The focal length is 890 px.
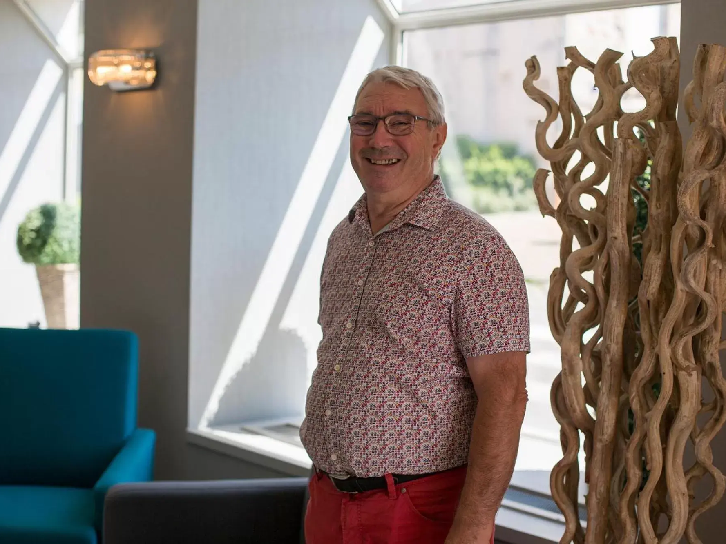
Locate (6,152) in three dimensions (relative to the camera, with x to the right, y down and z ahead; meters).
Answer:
(-2.29, -0.77, 5.72)

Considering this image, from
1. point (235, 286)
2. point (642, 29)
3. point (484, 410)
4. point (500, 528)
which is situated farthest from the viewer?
point (235, 286)

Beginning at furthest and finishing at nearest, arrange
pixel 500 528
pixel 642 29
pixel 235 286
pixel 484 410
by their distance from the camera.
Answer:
pixel 235 286, pixel 642 29, pixel 500 528, pixel 484 410

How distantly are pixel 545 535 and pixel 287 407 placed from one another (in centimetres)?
169

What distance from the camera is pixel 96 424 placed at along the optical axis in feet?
10.0

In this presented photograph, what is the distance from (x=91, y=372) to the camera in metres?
3.09

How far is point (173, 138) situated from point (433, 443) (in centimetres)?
211

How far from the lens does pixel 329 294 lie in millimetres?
1902

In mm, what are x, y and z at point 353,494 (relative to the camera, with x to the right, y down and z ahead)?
(-19, 442, 1763)

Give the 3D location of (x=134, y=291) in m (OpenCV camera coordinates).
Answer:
(-0.93, 0.08, 3.61)

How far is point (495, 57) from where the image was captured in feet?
11.0

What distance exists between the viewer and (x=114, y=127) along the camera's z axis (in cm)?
370

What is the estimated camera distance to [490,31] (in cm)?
337

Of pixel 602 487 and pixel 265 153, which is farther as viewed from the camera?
pixel 265 153

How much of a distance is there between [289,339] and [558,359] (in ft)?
3.75

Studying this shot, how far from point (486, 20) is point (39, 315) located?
3.86 metres

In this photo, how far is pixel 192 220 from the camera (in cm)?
334

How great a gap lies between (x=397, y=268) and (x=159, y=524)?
1144 mm

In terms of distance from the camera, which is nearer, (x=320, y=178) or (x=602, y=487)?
(x=602, y=487)

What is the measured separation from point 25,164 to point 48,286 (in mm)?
1155

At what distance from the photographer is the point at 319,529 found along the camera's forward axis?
1849 millimetres

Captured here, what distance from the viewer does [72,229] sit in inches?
197
